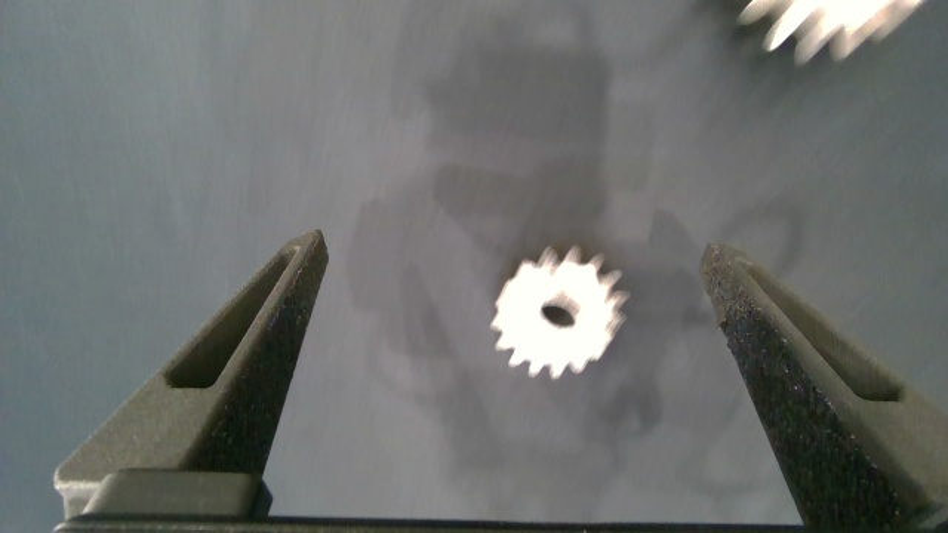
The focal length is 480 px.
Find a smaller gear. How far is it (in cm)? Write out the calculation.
Pixel: (557, 320)
Edge pixels: (527, 362), (589, 261)
Size in pixels = sqrt((589 - 527)**2 + (362 - 261)**2) = 119 px
Actual size ~ 4.3 cm
Distance from the camera = focal length * actual size / size in pixels = 480 * 4.3 / 119 = 17.3 cm
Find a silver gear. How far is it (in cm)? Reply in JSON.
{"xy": [840, 22], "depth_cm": 12.3}
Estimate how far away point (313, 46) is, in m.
0.16
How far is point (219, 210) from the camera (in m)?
0.19
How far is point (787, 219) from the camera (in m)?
0.17
